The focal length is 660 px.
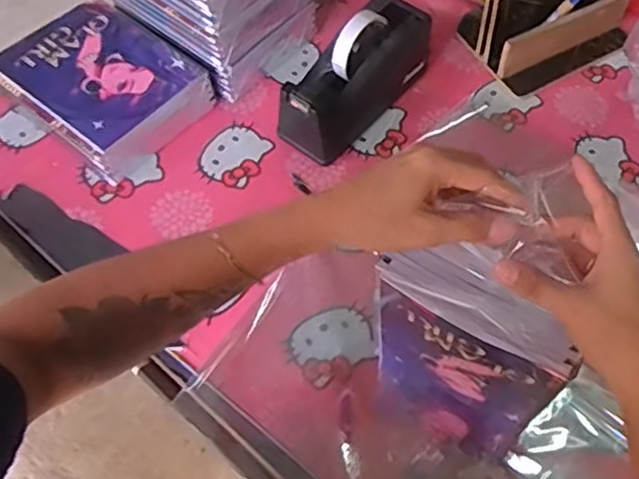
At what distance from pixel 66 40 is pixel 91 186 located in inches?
7.10

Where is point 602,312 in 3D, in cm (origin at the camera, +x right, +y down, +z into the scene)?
(17.6, 4.6, 39.4)

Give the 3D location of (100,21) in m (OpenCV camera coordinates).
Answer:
(-0.262, -0.266, 0.821)

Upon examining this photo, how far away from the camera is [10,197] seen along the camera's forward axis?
2.553ft

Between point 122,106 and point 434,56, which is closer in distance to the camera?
point 122,106

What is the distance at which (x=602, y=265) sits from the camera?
0.403 metres

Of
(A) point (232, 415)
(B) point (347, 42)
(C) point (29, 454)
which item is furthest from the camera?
(C) point (29, 454)

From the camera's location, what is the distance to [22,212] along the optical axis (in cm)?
77.7

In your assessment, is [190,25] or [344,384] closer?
[344,384]

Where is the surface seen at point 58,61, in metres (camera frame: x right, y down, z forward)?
(-0.294, -0.206, 0.783)

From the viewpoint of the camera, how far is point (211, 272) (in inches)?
17.60

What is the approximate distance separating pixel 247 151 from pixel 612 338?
50.4 cm

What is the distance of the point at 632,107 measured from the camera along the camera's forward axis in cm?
76.8

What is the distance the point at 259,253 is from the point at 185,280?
0.165 feet

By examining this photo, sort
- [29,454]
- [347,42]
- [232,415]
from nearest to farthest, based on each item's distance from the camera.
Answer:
[232,415]
[347,42]
[29,454]

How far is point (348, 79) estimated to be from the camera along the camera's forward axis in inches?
28.92

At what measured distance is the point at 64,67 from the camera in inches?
30.62

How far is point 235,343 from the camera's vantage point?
65.7 centimetres

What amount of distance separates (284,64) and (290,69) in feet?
0.033

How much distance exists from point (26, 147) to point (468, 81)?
537 millimetres

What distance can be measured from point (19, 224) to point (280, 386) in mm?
354

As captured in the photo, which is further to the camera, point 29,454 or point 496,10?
point 29,454

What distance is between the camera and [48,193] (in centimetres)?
77.9
